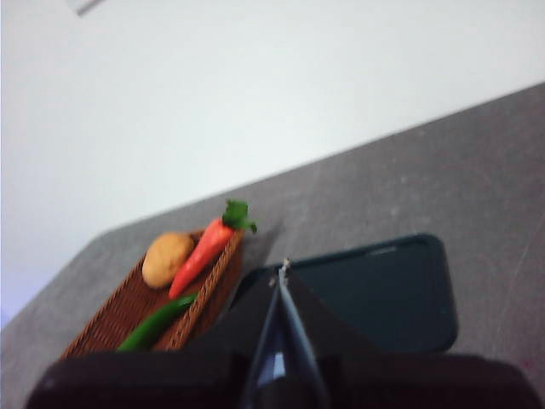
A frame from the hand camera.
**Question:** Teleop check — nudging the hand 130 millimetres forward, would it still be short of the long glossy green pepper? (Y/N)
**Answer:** Y

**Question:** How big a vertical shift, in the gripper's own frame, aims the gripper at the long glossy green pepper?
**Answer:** 254 millimetres down

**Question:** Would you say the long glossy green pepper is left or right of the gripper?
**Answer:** left

